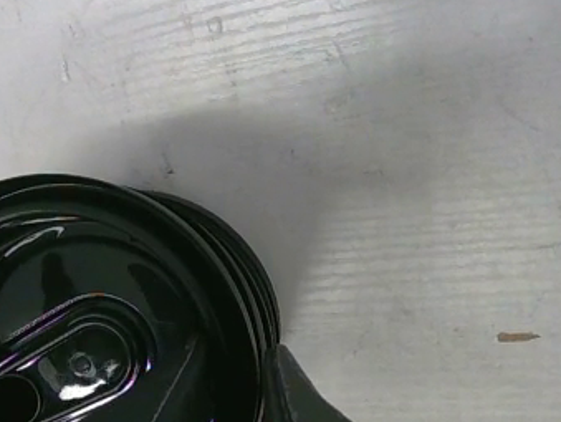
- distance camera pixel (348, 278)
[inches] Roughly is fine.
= 8
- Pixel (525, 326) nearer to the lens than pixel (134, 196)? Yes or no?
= no
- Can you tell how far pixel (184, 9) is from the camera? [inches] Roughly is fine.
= 8
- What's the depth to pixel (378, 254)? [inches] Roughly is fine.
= 8
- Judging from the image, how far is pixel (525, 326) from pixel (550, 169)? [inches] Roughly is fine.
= 2
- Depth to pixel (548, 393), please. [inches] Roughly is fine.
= 8
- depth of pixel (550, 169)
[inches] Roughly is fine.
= 7
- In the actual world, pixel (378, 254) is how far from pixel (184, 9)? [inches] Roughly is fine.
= 4
